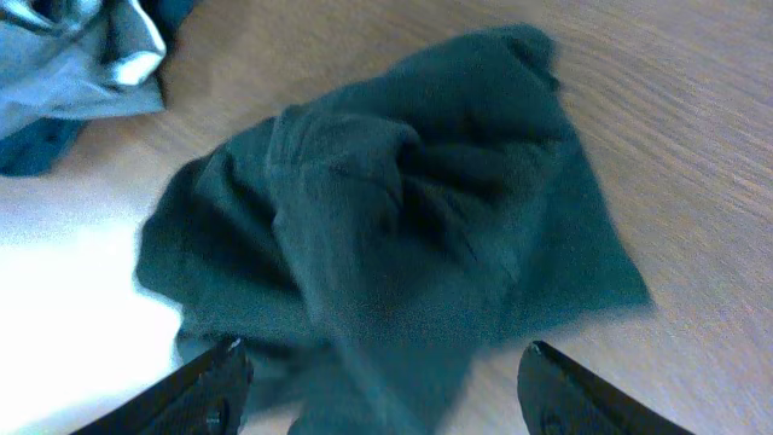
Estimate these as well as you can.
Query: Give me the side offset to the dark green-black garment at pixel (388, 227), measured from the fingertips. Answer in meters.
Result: 0.002 meters to the right
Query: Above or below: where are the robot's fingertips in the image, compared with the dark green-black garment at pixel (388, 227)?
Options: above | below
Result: below
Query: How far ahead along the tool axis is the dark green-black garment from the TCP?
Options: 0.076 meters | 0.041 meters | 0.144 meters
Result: 0.076 meters
